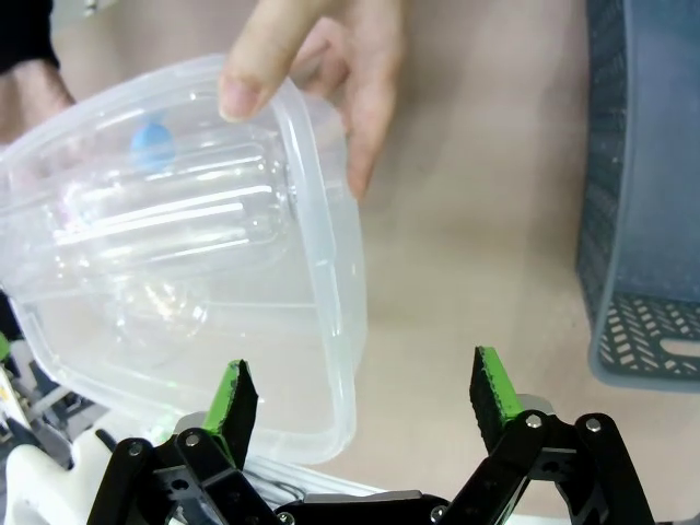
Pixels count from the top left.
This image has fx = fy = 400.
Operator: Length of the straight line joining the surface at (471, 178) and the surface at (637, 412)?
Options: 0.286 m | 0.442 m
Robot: 0.286 m
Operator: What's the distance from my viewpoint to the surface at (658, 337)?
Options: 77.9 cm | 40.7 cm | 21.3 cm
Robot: 21.3 cm
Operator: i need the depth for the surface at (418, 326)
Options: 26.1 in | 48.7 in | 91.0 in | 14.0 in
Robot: 14.0 in
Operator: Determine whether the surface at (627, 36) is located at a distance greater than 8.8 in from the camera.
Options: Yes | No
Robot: No
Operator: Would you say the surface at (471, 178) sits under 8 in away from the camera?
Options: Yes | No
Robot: No
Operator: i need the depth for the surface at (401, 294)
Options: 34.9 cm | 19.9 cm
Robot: 34.9 cm
